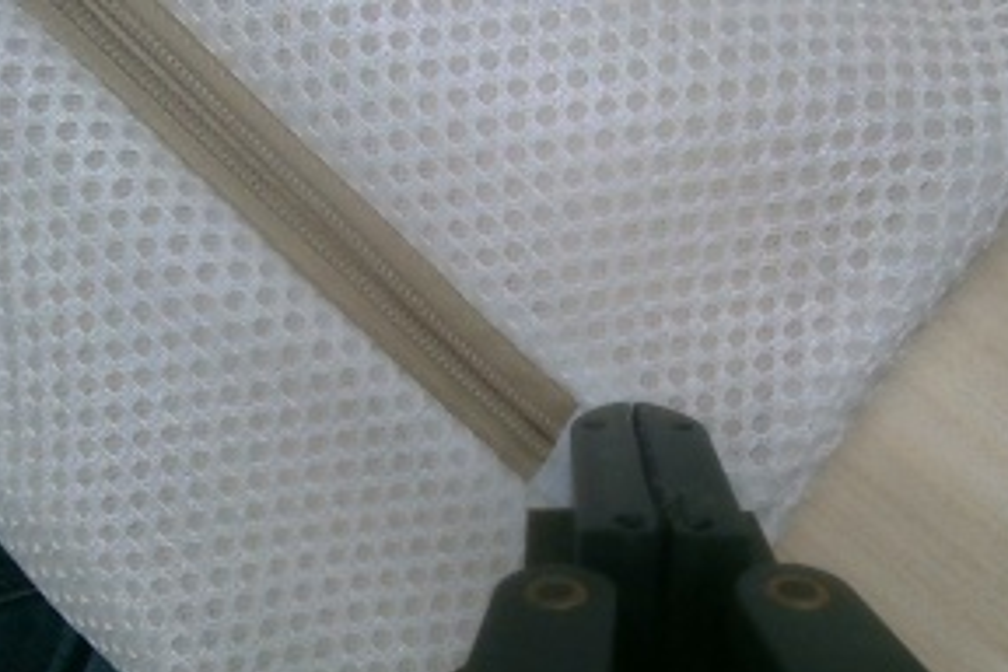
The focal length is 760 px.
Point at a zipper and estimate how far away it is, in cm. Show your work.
Pixel: (330, 229)
Endpoints: (271, 241), (334, 175)
Size in pixels = √((334 − 271)² + (241 − 175)²) = 91 px
Actual size ≈ 1.4 cm
Depth = focal length × actual size / size in pixels = 760 × 1.4 / 91 = 11.7 cm
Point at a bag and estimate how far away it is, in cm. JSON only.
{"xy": [806, 257], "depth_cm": 10.8}
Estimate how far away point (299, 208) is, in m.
0.12
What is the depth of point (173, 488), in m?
0.10
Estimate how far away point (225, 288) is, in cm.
11.5
